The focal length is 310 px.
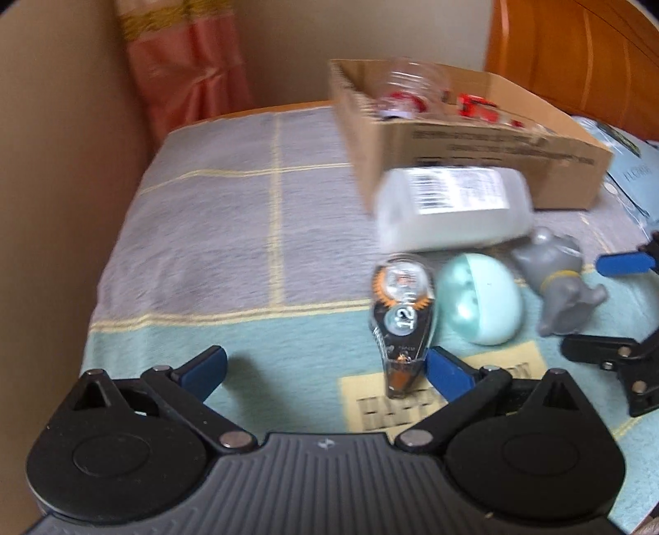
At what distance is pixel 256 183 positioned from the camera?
0.248m

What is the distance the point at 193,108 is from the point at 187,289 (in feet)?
1.700

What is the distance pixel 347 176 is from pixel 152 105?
554 mm

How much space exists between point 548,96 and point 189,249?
1.000 meters

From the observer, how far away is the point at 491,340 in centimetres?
14.4

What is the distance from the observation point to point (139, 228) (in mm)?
212

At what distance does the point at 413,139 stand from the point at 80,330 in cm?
51.9

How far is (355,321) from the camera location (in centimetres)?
16.8

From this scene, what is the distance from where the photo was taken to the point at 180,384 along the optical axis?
9.5 centimetres

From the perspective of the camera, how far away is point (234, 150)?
287mm

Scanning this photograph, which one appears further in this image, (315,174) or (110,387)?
(315,174)

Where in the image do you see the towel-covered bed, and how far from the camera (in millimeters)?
(230, 230), 211 millimeters

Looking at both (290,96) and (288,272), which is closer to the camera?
(288,272)

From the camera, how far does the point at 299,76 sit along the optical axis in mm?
768

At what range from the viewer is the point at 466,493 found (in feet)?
0.133

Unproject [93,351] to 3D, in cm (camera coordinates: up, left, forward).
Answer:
(-4.7, 14.7, 14.8)

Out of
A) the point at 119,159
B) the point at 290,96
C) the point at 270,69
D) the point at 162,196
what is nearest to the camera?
the point at 162,196

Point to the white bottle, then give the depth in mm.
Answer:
(453, 208), 144 mm

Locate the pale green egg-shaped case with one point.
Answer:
(480, 298)

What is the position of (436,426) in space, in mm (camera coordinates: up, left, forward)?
(-35, -26, 63)

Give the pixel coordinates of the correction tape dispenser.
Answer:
(402, 316)
